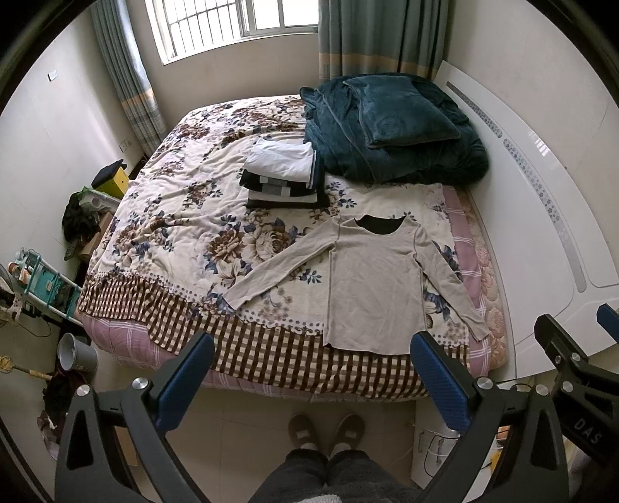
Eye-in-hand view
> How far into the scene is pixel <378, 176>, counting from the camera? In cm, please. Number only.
83.1
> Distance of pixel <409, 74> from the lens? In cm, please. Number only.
97.0
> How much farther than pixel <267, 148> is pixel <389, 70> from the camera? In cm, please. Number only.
40.0
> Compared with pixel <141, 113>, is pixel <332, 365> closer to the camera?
yes
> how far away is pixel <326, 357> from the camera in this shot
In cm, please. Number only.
60.6
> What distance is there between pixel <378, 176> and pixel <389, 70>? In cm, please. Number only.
107.9
